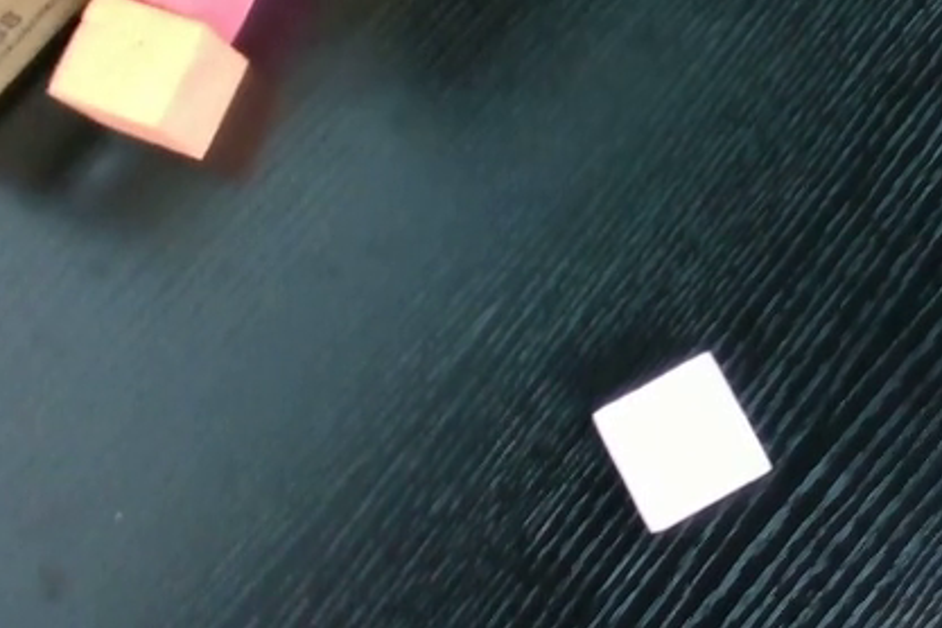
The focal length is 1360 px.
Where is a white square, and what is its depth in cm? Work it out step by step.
Location: (681, 439)
Endpoints: (620, 476), (743, 409)
Span in the image = √((743 - 620)² + (476 - 409)²) = 140 px
True span ≈ 3.9 cm
Depth = focal length · true span / span in the image = 1360 · 3.9 / 140 = 37.9 cm
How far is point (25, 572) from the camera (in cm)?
39.3
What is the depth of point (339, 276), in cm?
40.9
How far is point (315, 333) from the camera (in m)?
0.41
